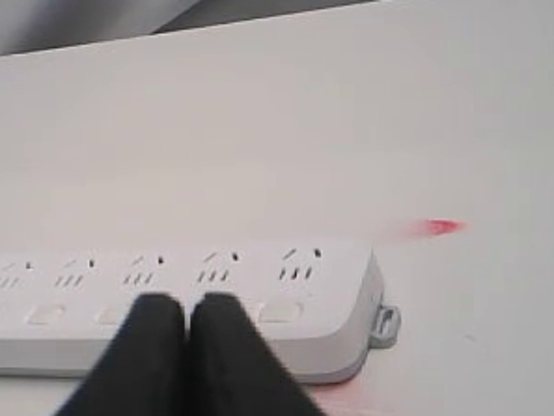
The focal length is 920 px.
Input: i need the depth for point (209, 290)
Report lengths in inches.
Output: 14.9 inches.
Input: Is point (433, 211) nearer to the camera than point (215, 157), or the other way round?
Output: Point (433, 211).
Input: Tell me the distance from the viewpoint to point (206, 396). Report lengths in inches.
Output: 3.7 inches.
Input: Tell me the distance from the camera to point (441, 40). Report lengths in inches.
Output: 22.8 inches.
Input: What's the camera depth reading for point (543, 409)? Report lengths in inches.
Output: 12.9 inches.
